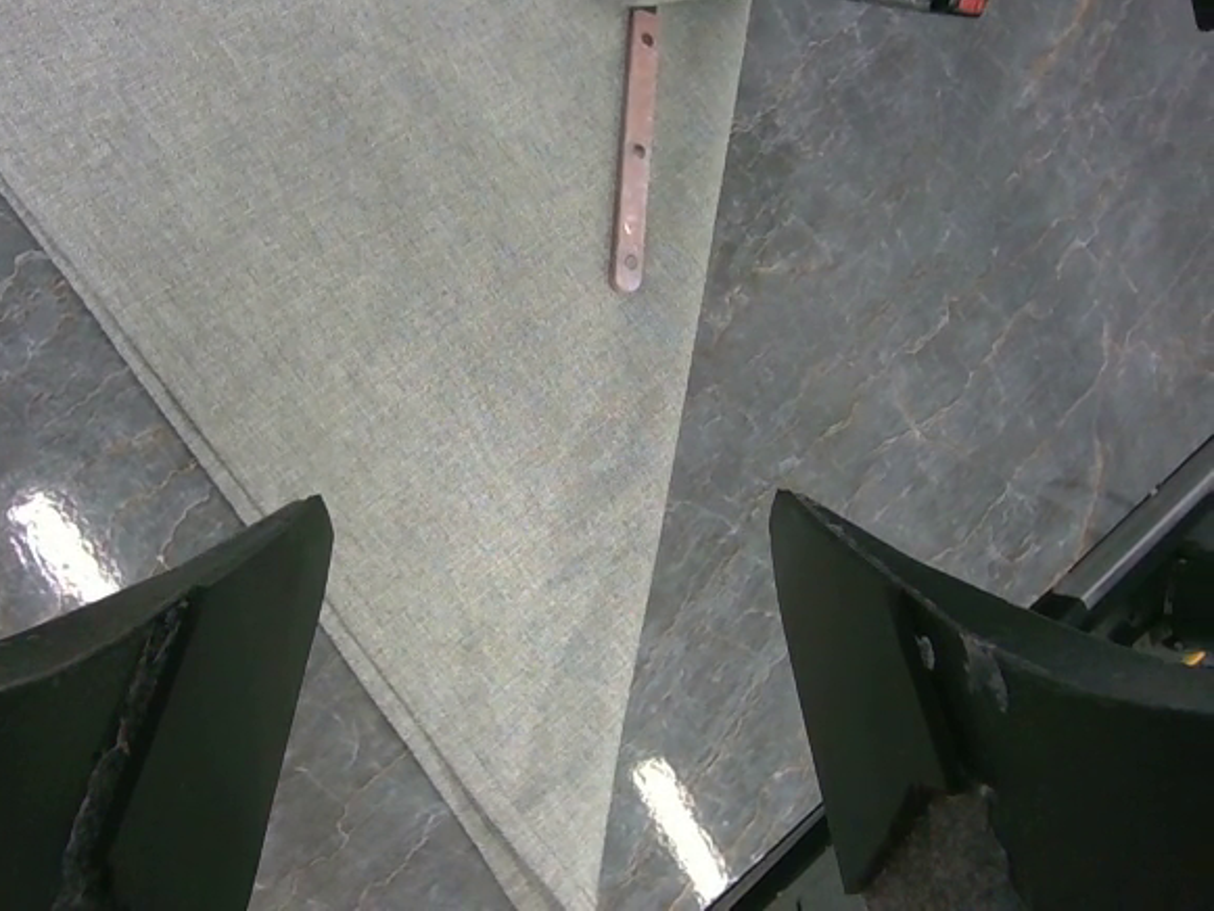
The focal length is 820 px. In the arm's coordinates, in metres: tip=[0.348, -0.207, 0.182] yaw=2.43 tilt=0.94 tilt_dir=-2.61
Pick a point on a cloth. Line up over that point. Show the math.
Cloth: at (306, 143)
Where the gripper would land: (371, 460)
Offset right in the picture ≈ -0.023 m
Offset up in the picture ≈ 0.114 m
Picture right, in the arm's axes = (cos(yaw), sin(yaw)) = (cos(2.43), sin(2.43)) = (-0.757, 0.653)
Picture up, in the arm's axes = (-sin(yaw), cos(yaw)) = (-0.653, -0.757)
Move = offset right × picture right + offset up × picture up = -0.023 × (-0.757, 0.653) + 0.114 × (-0.653, -0.757) = (-0.057, -0.101) m
Goal = tip + move = (0.348, -0.207) + (-0.057, -0.101) = (0.291, -0.308) m
Distance to move = √((-0.057)² + (-0.101)²) = 0.116 m
Lined up before moving (within 0.02 m)? 0.116 ≥ 0.02, so no
